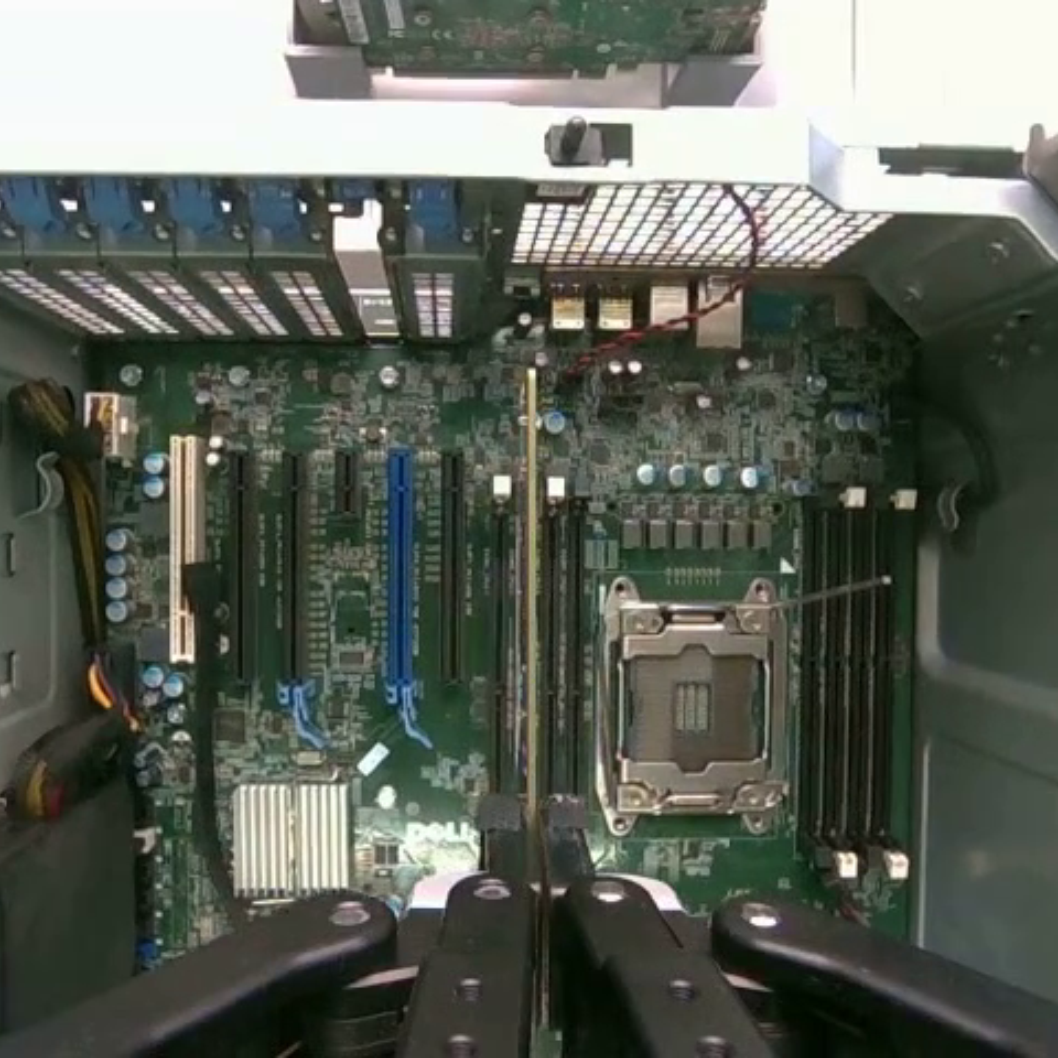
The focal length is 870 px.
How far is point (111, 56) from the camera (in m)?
0.351
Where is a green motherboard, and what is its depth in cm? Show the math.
Position in the image: (358, 474)
Opposite edges: (115, 632), (910, 608)
Apparent size = √((910 − 115)² + (632 − 608)²) = 795 px
Physical size ≈ 31.7 cm
Distance from the camera = focal length × physical size / apparent size = 870 × 31.7 / 795 = 34.7 cm
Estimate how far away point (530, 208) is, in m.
0.252
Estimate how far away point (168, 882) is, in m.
0.340
